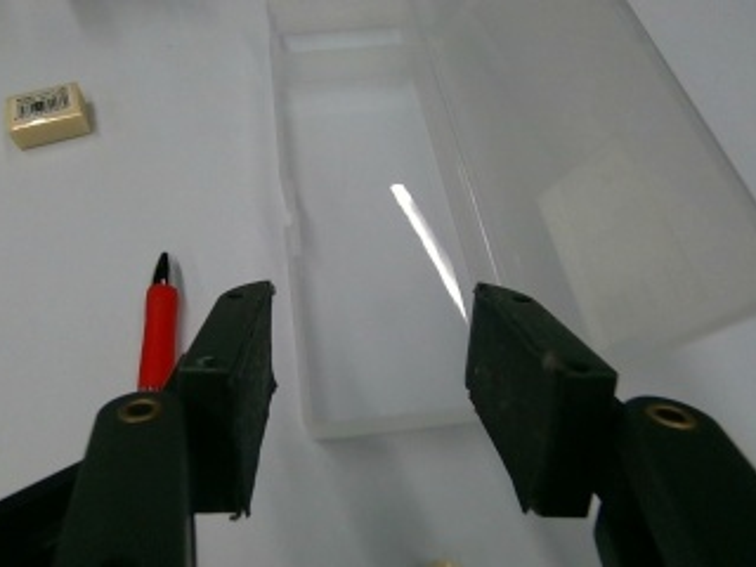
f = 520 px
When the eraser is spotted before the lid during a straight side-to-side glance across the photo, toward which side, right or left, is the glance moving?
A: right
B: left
A
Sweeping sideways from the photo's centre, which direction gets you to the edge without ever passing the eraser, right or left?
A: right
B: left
A
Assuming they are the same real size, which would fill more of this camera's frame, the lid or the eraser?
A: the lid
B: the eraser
A
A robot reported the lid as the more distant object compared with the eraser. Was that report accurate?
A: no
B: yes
A
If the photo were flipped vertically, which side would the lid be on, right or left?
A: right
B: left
A
